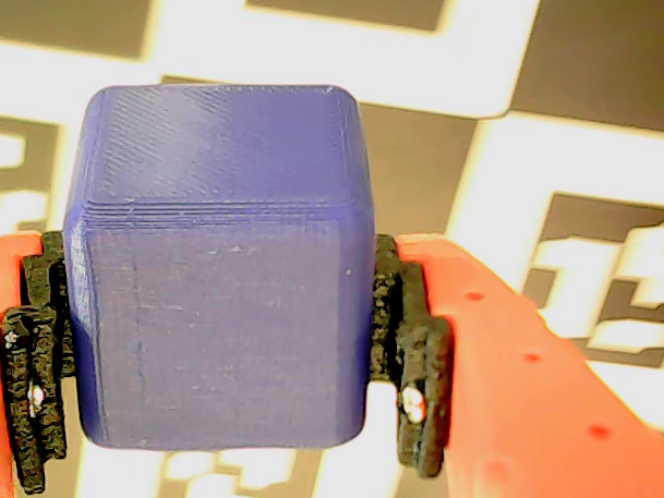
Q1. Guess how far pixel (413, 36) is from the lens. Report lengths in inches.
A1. 4.7 inches

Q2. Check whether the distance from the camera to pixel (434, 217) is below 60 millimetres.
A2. no

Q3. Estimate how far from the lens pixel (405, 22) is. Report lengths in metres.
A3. 0.118 metres

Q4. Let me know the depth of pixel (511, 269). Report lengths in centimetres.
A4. 13.9 centimetres

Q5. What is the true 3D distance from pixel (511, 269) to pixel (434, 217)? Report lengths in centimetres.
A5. 2.0 centimetres

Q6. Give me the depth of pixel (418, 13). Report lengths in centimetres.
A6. 11.8 centimetres

